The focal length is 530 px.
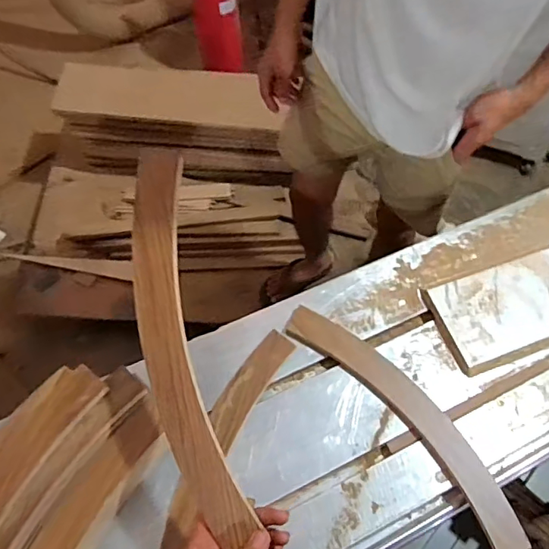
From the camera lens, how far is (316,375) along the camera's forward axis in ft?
2.478

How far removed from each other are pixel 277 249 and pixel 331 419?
42.34 inches

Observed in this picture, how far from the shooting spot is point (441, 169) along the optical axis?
864mm

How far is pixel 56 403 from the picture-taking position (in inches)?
25.16

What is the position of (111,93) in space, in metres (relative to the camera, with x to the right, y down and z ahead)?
(-0.497, -0.550, 1.781)

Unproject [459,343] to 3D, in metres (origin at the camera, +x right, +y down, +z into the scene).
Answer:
(0.277, 0.104, 0.752)

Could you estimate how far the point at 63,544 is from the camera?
581 millimetres

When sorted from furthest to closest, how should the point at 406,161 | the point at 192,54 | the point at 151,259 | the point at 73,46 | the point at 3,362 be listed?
the point at 192,54
the point at 73,46
the point at 3,362
the point at 406,161
the point at 151,259

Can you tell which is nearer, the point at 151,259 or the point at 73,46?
the point at 151,259

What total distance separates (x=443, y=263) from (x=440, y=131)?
20.3 centimetres

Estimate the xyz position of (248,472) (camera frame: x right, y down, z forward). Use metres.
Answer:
(-0.034, 0.261, 0.670)

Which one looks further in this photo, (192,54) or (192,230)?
(192,54)

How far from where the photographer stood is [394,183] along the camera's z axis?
99.3 cm

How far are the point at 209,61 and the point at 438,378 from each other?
73.55 inches

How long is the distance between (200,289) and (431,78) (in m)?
1.070

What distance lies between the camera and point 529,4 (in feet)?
2.185

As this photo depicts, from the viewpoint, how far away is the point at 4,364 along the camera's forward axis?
1.785 m

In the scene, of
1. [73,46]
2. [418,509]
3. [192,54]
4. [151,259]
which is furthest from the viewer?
[192,54]

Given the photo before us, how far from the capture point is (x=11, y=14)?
224.2cm

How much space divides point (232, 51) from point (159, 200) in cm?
178.9

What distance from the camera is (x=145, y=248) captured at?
1.946 ft

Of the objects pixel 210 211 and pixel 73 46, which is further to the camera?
pixel 73 46

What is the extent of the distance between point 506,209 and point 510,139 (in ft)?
4.068
